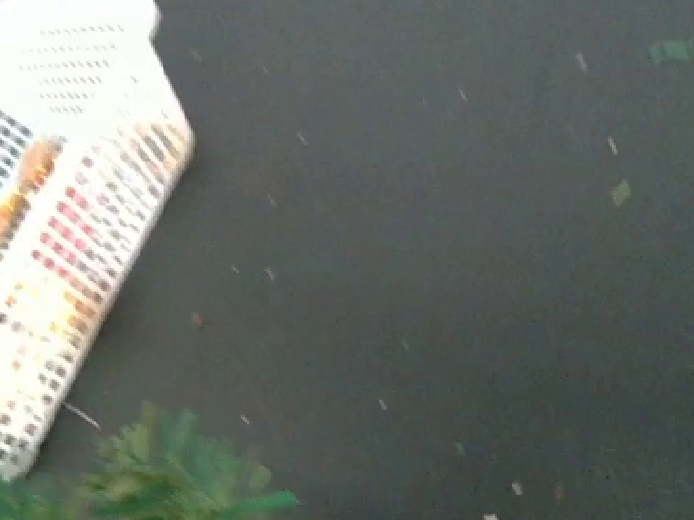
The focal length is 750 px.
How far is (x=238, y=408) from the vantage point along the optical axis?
1.342ft

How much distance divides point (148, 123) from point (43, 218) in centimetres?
11.2

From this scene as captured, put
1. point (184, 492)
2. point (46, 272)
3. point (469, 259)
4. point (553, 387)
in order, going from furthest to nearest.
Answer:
1. point (46, 272)
2. point (469, 259)
3. point (553, 387)
4. point (184, 492)

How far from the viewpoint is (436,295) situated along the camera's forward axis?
38.7cm

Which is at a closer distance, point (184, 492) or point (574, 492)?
point (184, 492)

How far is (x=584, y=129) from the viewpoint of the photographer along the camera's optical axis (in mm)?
398

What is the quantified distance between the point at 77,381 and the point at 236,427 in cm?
14.4

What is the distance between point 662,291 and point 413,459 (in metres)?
0.130

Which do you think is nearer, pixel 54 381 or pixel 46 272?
pixel 46 272

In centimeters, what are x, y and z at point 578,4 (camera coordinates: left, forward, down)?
(-12.5, 44.0, -13.8)

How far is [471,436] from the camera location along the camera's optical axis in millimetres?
341

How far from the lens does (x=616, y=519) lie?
0.975ft

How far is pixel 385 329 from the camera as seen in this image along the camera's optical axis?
1.284 ft

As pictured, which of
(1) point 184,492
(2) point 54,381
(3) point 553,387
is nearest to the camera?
(1) point 184,492

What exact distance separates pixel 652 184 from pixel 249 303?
221mm

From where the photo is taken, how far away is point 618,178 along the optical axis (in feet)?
1.228

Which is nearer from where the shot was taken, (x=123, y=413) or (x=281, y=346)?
(x=281, y=346)

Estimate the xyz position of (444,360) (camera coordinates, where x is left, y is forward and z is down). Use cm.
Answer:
(-4.6, 36.6, 4.9)

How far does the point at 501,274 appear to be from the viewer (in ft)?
1.235

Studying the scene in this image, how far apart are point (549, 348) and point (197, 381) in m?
0.201

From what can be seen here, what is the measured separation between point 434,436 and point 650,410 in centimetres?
9.2

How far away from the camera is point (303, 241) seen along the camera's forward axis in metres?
0.448

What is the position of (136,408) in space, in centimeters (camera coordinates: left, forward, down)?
(12.9, 44.4, 9.1)
